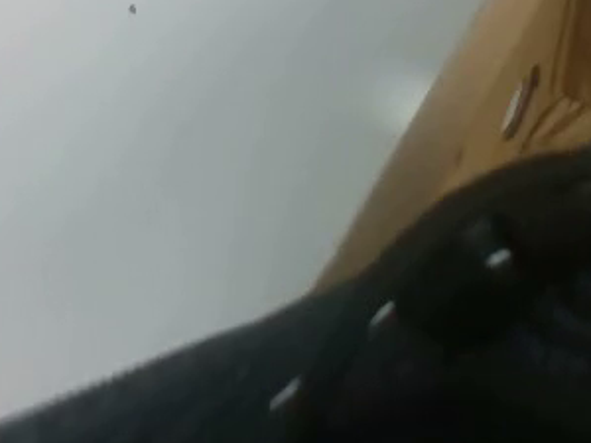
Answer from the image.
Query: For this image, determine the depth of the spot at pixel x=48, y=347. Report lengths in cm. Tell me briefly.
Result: It's roughly 45.1 centimetres from the lens.
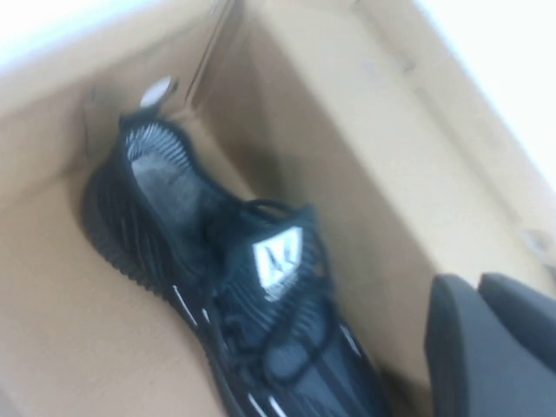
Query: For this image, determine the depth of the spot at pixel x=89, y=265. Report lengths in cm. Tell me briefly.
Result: It's roughly 33.8 centimetres from the lens.
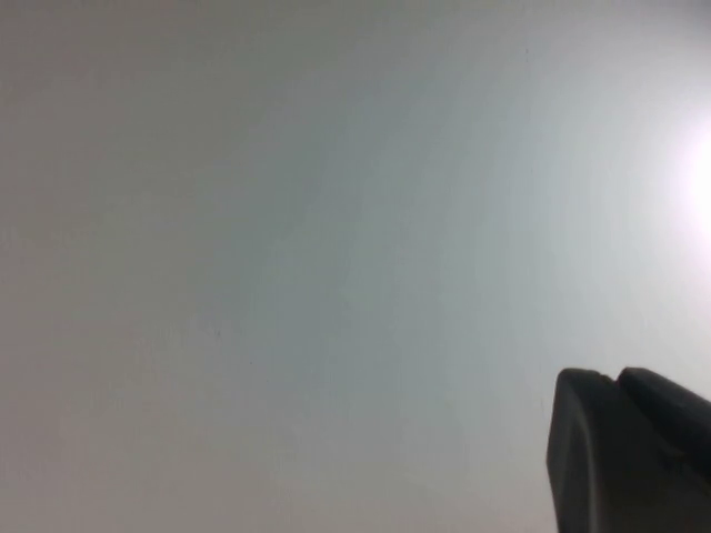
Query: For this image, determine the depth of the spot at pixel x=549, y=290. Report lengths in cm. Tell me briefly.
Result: It's roughly 61.4 centimetres from the lens.
